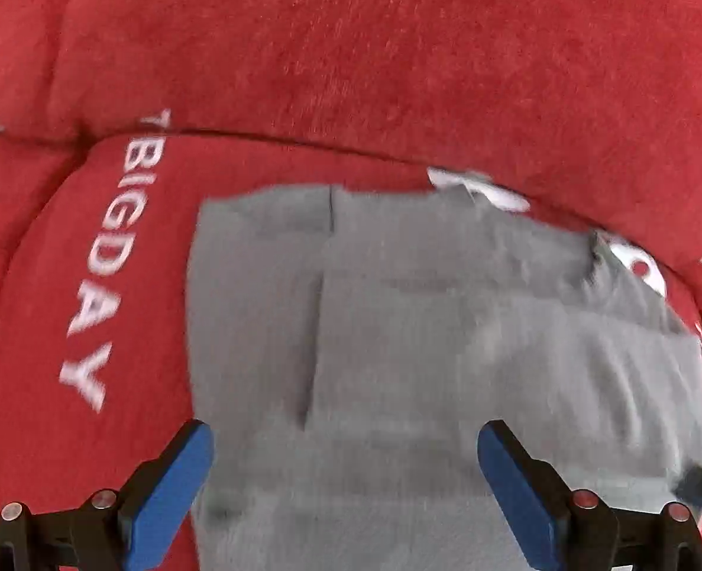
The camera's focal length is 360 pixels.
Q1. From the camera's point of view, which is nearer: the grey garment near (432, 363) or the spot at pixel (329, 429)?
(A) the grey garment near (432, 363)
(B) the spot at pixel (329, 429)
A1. B

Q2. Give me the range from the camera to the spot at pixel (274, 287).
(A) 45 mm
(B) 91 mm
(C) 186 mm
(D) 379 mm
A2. C

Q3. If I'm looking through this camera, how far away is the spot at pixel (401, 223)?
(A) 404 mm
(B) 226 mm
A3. B

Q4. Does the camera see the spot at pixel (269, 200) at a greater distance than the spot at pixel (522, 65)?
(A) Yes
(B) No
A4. A

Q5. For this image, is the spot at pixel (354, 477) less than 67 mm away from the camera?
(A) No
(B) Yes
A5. A

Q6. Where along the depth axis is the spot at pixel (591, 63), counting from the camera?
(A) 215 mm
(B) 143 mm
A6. B

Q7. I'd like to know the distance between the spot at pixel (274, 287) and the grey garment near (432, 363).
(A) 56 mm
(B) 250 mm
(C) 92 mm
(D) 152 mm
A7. C

